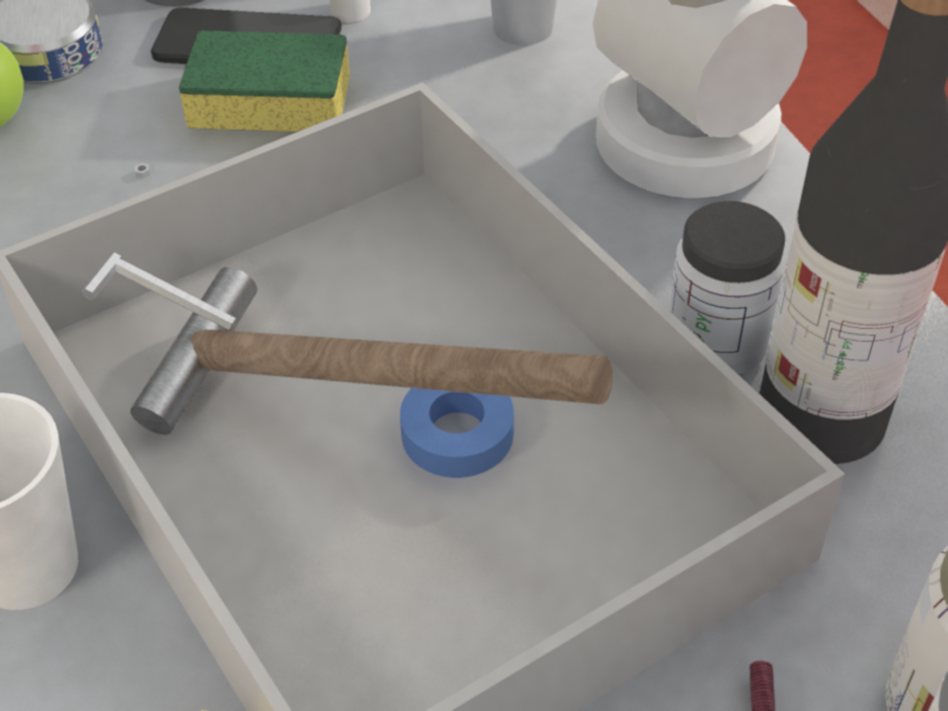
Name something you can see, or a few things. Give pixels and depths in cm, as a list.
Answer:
- sponge (264,80): 98.7 cm
- jar (730,279): 77.4 cm

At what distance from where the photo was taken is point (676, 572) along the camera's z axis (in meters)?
0.652

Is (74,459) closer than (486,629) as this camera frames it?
No

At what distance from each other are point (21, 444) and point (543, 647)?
0.299m

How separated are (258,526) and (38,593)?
0.120m

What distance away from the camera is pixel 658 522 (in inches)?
29.91

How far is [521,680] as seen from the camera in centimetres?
62.6

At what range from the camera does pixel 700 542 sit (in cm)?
75.0

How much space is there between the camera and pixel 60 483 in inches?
27.20

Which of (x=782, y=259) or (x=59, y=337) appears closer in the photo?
(x=782, y=259)

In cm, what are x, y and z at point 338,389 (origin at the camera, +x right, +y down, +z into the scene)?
(-8.2, 2.1, 83.0)

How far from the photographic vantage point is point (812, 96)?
2.557 metres

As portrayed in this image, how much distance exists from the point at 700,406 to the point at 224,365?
27.6cm

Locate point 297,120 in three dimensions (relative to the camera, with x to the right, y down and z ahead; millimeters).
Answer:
(-128, -170, 997)

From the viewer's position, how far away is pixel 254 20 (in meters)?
1.091

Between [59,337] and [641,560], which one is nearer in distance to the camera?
[641,560]

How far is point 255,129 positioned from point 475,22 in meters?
0.213

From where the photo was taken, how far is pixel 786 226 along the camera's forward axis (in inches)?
36.59
